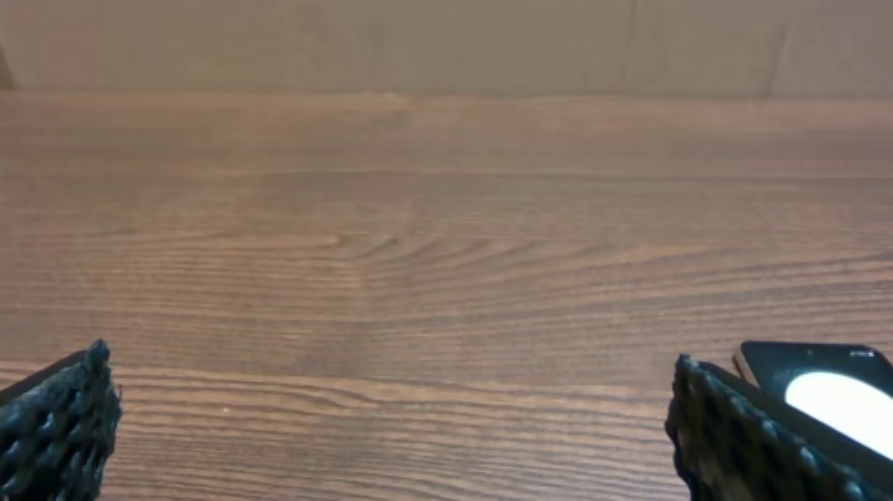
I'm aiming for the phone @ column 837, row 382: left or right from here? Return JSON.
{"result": "right"}

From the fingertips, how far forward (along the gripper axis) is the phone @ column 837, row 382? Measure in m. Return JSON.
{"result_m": 0.144}

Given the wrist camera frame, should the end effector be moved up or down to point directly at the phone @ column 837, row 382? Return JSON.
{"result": "down"}

